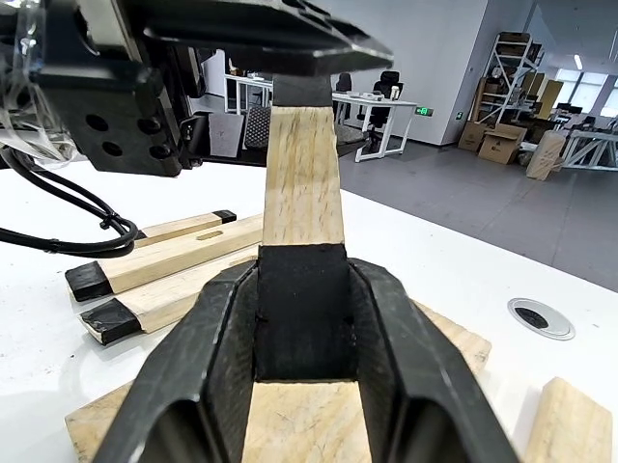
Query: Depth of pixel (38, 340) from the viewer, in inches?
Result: approximately 8.4 in
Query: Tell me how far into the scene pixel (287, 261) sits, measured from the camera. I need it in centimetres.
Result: approximately 9.1 cm
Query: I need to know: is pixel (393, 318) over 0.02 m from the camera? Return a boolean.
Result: true
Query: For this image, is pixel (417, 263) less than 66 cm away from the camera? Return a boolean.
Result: true
